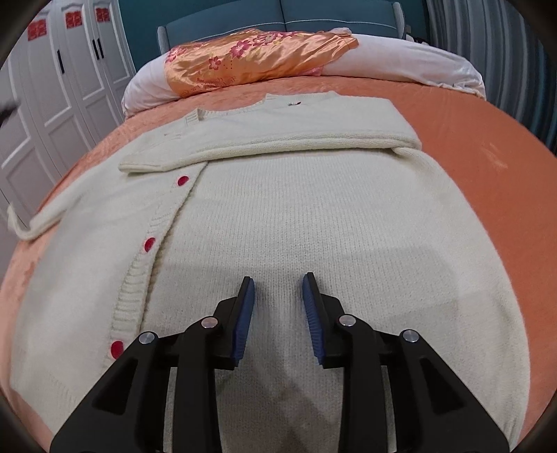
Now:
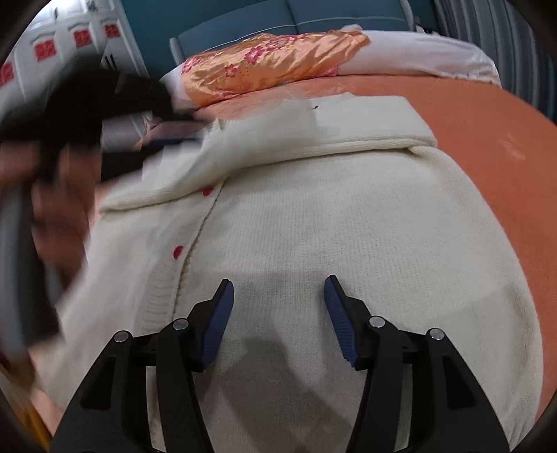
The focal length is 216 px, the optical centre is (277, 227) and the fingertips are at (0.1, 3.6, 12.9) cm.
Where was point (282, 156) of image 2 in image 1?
[262, 149]
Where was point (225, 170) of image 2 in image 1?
[201, 159]
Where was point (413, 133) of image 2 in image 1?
[397, 135]
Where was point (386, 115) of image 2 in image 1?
[370, 116]
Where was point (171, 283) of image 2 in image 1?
[142, 278]
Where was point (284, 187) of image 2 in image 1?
[263, 181]
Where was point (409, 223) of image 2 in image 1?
[392, 223]
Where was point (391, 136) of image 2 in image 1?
[375, 136]
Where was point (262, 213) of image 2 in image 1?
[239, 206]
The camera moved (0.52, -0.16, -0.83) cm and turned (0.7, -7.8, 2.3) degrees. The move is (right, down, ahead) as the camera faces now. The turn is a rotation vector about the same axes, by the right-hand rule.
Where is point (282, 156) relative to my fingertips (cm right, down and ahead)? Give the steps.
Same point in image 1: (262, 149)
Lens distortion: small
Corrected for the turn = (262, 149) rotated by (-0.7, 7.8, -2.3) degrees = (288, 152)
Shift in x = 288 - 282 = 6 px, too small to triangulate
Estimated depth ~ 22.2 cm
Right of the camera ~ 0.5 cm
Down from the camera ~ -7.6 cm
Offset = (right, down, depth) - fingertips = (0.5, -7.6, 22.2) - (0.1, 3.6, 12.9) = (0.4, -11.2, 9.3) cm
Between the fingers? no
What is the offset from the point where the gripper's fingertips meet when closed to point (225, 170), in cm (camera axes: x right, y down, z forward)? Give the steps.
Same point in image 1: (201, 159)
Lens distortion: small
Corrected for the turn = (201, 159) rotated by (-0.7, 7.8, -2.3) degrees = (230, 167)
Shift in x = 230 - 225 = 5 px, too small to triangulate
Estimated depth ~ 23.3 cm
Right of the camera ~ -6.0 cm
Down from the camera ~ -6.5 cm
Offset = (right, down, depth) - fingertips = (-6.0, -6.5, 23.3) - (0.1, 3.6, 12.9) = (-6.1, -10.1, 10.4) cm
Between the fingers? no
